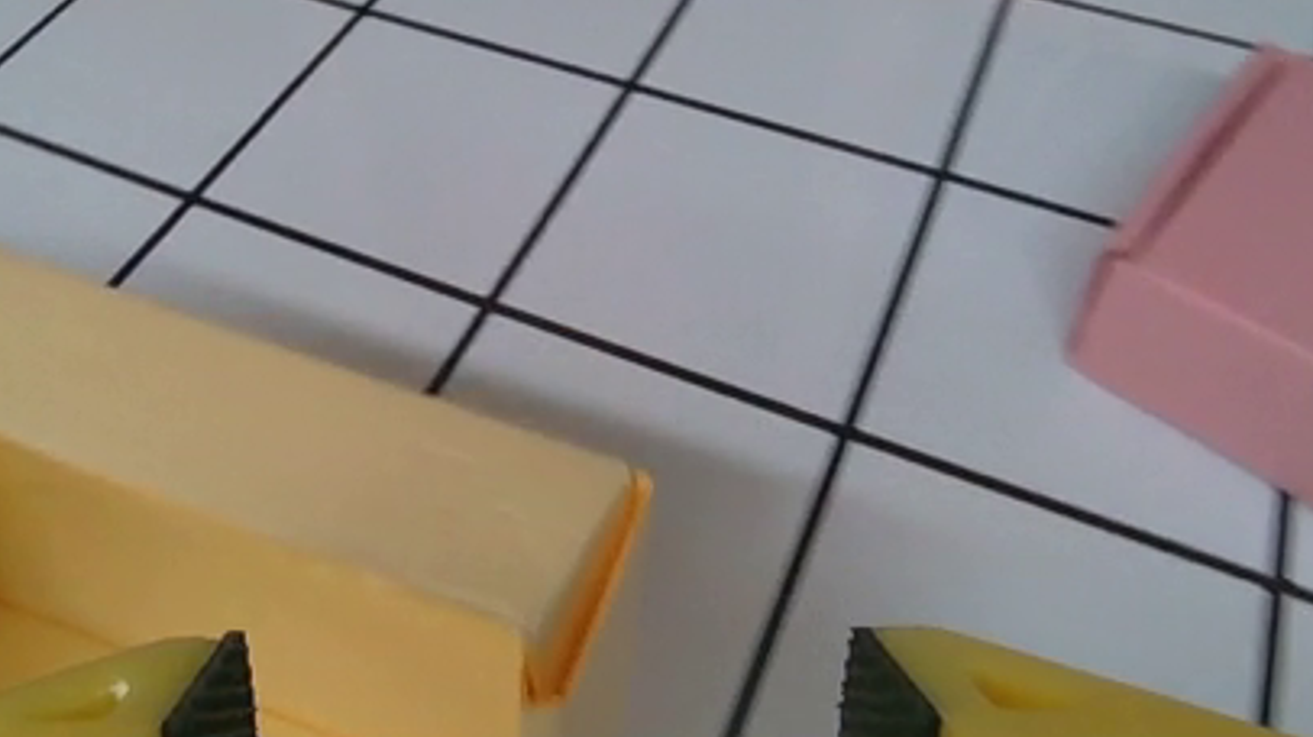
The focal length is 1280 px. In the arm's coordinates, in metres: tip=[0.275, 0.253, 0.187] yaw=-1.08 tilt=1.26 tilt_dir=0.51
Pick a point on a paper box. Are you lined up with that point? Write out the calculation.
Paper box: pixel (415, 557)
Going straight down, the gripper lands: below the image
Offset right in the image ≈ -0.019 m
Offset up in the image ≈ 0.050 m
Image right, in the arm's axes = (cos(yaw), sin(yaw)) = (cos(-1.08), sin(-1.08)) = (0.471, -0.882)
Image up, in the arm's axes = (-sin(yaw), cos(yaw)) = (0.882, 0.471)
Move = offset right * image right + offset up * image up = -0.019 * (0.471, -0.882) + 0.050 * (0.882, 0.471) = (0.035, 0.040) m
New position = tip + move = (0.275, 0.253) + (0.035, 0.040) = (0.310, 0.293) m
Distance to move = sqrt(0.035^2 + 0.040^2) = 0.053 m
Lined up (within 0.02 m)? 0.053 >= 0.02, so no
